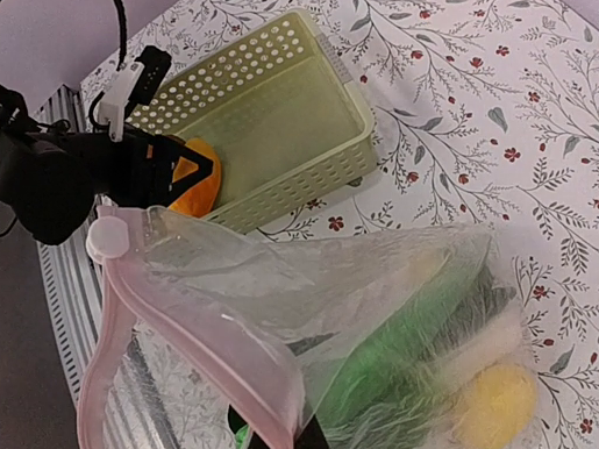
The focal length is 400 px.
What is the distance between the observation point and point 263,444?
0.071 meters

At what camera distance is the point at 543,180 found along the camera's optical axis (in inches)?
13.70

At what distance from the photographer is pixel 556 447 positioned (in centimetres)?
26.9

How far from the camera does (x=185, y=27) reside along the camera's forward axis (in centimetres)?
61.4

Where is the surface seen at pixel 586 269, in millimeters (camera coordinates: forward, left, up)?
(309, -274, -45)

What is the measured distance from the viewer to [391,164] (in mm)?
410

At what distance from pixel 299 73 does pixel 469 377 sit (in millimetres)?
400

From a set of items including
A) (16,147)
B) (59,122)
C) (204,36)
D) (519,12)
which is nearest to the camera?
(16,147)

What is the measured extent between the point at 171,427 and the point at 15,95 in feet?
1.227

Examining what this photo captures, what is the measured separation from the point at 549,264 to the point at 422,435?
0.646ft

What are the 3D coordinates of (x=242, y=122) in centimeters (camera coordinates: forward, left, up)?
(49.1, 7.2, 13.0)

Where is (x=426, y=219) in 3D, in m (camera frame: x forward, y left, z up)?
(0.380, -0.126, 0.005)

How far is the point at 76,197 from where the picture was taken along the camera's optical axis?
229mm

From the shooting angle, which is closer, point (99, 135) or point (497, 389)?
point (497, 389)

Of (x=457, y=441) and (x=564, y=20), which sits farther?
(x=564, y=20)

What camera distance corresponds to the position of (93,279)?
0.502 metres

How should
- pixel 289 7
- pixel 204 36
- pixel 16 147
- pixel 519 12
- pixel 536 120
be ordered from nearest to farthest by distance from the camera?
pixel 16 147
pixel 536 120
pixel 519 12
pixel 289 7
pixel 204 36

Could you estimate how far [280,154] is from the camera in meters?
0.457

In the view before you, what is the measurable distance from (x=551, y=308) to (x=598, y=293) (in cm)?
5.2

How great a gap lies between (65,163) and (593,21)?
1.995 ft

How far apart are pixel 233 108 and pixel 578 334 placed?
1.570 ft

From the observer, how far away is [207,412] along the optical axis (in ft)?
1.281

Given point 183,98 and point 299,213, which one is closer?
point 299,213
